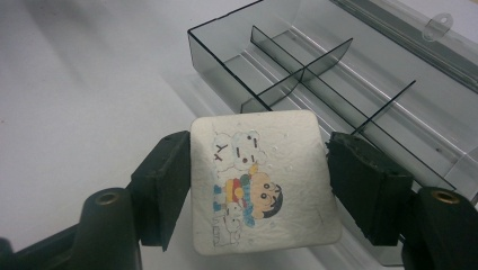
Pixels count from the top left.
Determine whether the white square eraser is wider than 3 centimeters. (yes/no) yes
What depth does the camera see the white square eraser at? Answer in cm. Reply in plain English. Its depth is about 8.5 centimeters.
